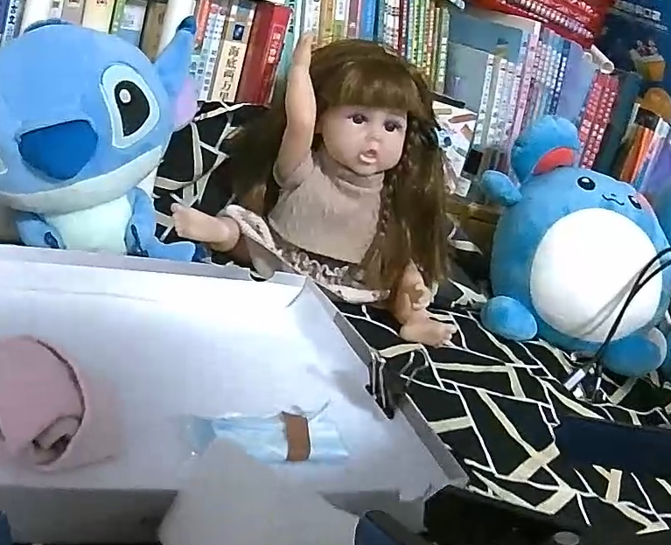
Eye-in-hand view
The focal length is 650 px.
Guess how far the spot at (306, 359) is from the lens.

Approximately 44.0 centimeters

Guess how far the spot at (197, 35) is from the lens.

Approximately 53.4 centimeters

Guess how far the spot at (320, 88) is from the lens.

Approximately 49.7 centimeters

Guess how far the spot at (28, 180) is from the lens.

Approximately 36.4 centimeters

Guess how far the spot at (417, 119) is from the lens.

Approximately 52.1 centimeters

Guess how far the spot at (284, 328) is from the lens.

Approximately 47.2 centimeters

